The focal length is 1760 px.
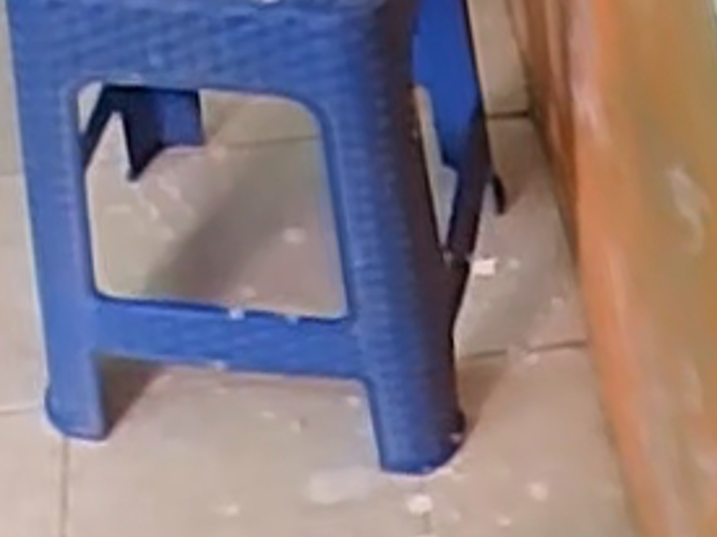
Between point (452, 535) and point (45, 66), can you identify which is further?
point (452, 535)

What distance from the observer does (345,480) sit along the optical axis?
149.7 cm

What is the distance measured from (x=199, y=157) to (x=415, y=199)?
0.478 metres

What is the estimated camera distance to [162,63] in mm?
1242

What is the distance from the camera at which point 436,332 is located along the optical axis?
1425 millimetres

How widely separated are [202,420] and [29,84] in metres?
0.383

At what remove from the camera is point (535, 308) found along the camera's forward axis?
1647 millimetres

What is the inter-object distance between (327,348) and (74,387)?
0.236 metres

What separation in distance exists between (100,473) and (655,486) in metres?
0.478

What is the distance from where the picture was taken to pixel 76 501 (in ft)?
4.940

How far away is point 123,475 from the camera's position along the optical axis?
1.508 meters

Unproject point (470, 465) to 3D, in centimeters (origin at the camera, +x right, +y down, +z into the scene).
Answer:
(9.6, 16.8, 151.5)

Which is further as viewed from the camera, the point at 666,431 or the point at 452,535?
the point at 452,535

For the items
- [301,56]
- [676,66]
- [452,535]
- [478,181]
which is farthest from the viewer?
[478,181]

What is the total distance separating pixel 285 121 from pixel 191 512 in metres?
0.468

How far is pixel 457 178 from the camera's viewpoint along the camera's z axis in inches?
66.01

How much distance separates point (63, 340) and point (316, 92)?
346mm

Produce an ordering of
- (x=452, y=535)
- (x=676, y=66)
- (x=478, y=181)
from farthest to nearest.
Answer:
(x=478, y=181)
(x=452, y=535)
(x=676, y=66)

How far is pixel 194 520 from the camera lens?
1474mm

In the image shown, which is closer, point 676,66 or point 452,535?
point 676,66

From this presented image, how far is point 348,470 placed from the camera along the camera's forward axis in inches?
59.10

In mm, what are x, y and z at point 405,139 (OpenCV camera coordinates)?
(35, -97, 1310)

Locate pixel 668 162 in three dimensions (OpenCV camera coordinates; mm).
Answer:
(197, -67, 1108)
